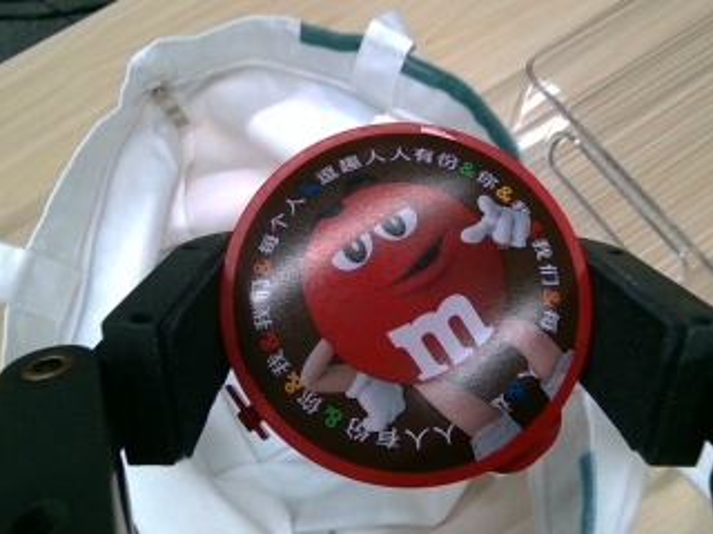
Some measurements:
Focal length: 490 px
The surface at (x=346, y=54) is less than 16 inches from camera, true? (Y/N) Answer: Y.
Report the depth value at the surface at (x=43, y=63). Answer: About 14.0 inches.
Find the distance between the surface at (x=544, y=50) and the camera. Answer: About 12.6 inches.
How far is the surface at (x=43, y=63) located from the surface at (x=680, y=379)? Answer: About 17.0 inches.
